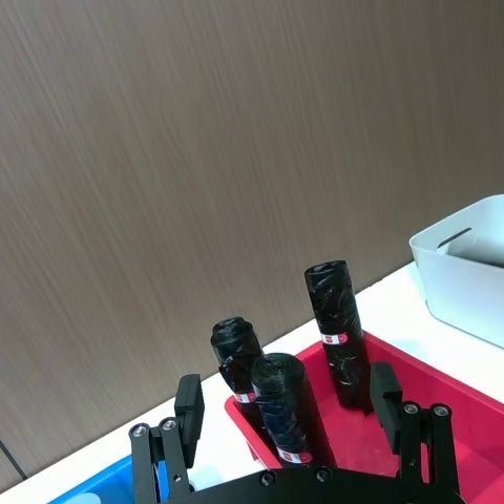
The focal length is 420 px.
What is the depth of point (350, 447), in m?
0.413
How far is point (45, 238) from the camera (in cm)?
47.5
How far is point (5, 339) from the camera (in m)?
0.475
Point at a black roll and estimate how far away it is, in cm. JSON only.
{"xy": [285, 398], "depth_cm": 28.6}
